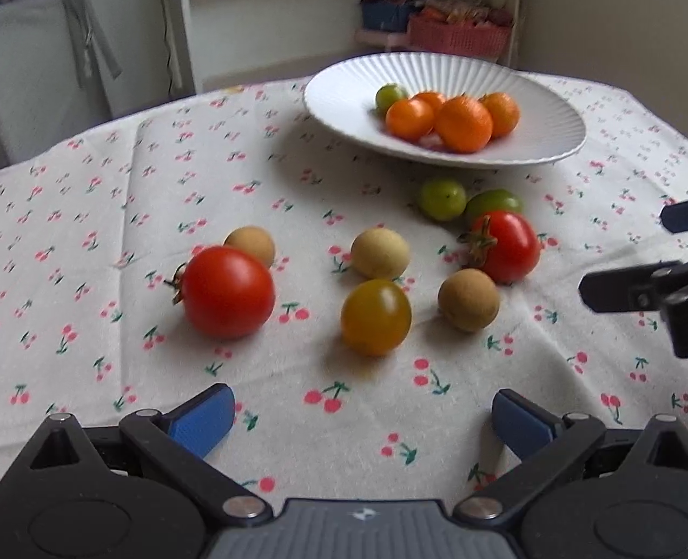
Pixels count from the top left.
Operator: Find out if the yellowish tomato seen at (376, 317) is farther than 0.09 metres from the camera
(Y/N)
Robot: Y
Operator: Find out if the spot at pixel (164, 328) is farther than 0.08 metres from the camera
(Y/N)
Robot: Y
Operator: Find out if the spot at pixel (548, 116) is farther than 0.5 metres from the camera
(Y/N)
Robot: N
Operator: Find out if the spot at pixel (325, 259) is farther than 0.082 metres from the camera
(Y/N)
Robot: Y
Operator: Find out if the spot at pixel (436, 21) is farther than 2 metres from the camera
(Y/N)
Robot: N
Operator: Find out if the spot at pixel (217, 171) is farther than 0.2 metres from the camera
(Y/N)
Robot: Y
